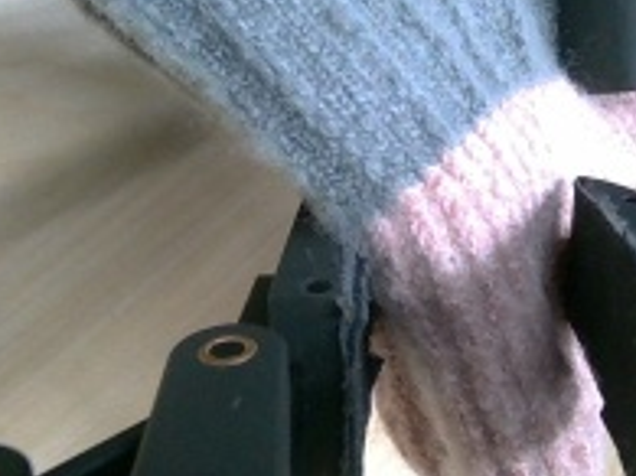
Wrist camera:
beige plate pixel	Not in view.
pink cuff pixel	column 487, row 340
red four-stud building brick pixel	Not in view.
